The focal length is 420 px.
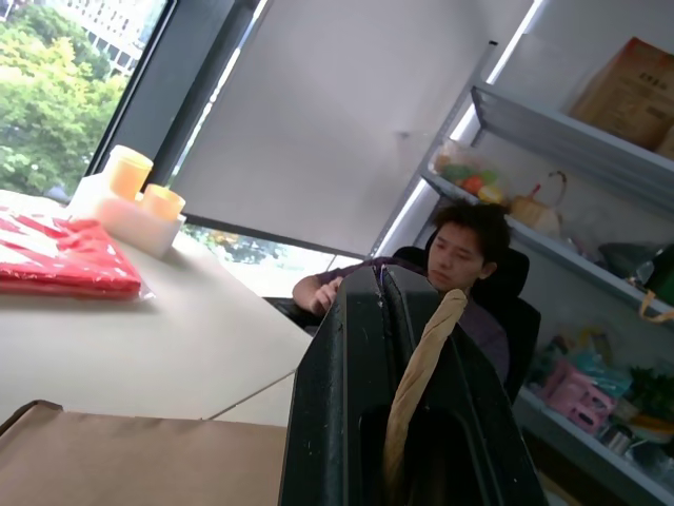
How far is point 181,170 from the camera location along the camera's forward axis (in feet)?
3.33

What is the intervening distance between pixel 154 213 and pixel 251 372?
30.5 cm

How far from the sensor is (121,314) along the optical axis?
1.473ft

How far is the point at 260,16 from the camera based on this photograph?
0.97 m

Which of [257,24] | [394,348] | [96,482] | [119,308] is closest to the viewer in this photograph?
[394,348]

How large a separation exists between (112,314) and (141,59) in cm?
85.2

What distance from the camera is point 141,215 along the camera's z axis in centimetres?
62.0

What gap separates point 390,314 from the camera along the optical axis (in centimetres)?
7.5

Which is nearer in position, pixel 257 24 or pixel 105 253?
pixel 105 253

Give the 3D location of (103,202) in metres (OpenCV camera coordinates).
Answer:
(-0.338, -0.073, 0.599)

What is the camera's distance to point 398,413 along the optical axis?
5.6 centimetres

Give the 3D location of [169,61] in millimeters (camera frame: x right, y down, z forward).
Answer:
(-408, -467, 1003)

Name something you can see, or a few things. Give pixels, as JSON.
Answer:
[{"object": "thin tan twisted-cord handle", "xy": [420, 371]}]

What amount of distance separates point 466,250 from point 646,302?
2.132 feet

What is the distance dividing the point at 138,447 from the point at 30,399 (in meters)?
0.08

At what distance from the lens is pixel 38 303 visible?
0.39 m

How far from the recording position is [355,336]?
6.8 cm

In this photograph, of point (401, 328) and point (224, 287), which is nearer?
point (401, 328)
